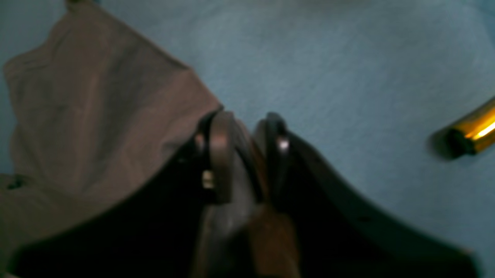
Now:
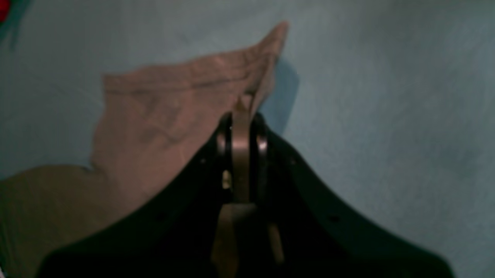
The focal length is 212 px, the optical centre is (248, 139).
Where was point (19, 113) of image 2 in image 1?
out of view
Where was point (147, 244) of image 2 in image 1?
on the gripper
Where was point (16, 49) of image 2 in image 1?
out of view
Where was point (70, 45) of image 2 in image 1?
out of view
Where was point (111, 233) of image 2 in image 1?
on the gripper
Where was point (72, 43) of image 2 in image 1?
out of view
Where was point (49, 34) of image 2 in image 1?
out of view
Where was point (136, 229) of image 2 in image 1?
on the gripper
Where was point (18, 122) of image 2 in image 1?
out of view
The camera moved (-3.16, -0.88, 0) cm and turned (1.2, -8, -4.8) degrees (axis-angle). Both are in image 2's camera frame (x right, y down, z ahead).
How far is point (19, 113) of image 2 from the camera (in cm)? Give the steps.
In image 1: out of view, so can't triangulate
Depth by eye ≈ 25.9 cm
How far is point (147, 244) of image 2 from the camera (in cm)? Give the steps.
In image 1: it moves with the camera, so can't triangulate
Depth by eye ≈ 4.8 cm
